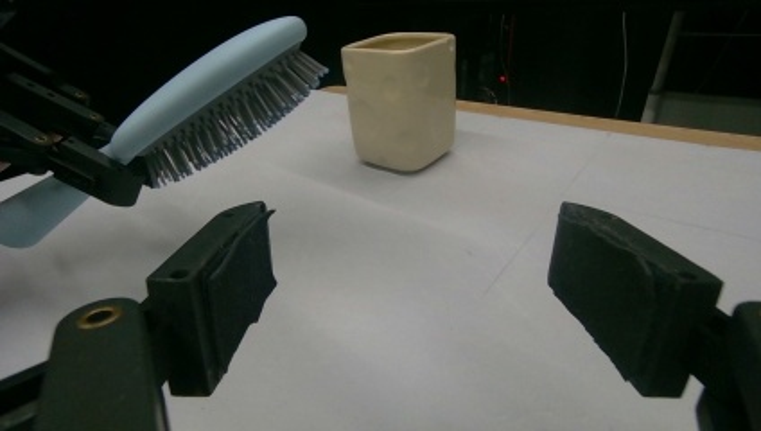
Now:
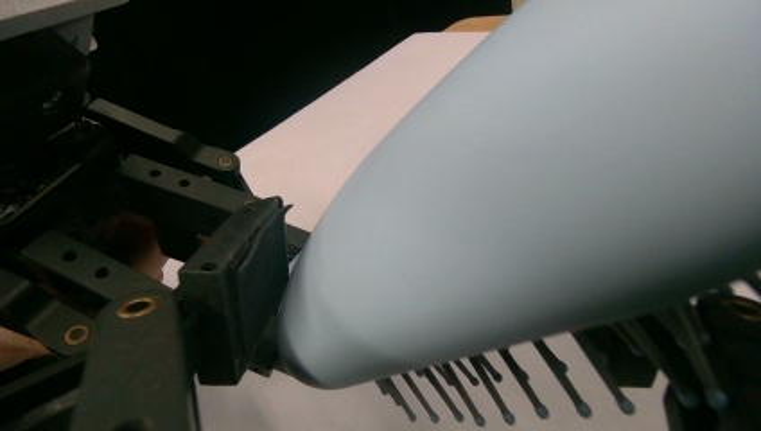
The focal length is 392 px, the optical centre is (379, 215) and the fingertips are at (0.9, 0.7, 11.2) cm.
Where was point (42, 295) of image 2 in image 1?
out of view
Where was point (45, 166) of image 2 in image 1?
out of view
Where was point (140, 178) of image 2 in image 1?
[22, 85]
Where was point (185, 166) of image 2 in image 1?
[53, 88]
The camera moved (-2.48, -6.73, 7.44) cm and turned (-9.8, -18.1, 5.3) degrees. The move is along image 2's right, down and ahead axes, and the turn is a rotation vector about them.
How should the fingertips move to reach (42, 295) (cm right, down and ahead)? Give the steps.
Match in image 1: out of view, so can't triangulate
Estimated depth: about 9.6 cm
Right of the camera: about -8.4 cm
Down from the camera: about 2.0 cm
From the fingertips = (right, down, depth) - fingertips = (-8.4, 2.0, 9.6) - (0.9, 0.7, 11.2) = (-9.3, 1.3, -1.6) cm
Between the fingers? no
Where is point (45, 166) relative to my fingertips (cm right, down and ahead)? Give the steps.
Match in image 1: out of view, so can't triangulate
Estimated depth: about 11.2 cm
Right of the camera: about -9.7 cm
Down from the camera: about -1.4 cm
From the fingertips = (right, down, depth) - fingertips = (-9.7, -1.4, 11.2) - (0.9, 0.7, 11.2) = (-10.6, -2.1, 0.0) cm
Between the fingers? no
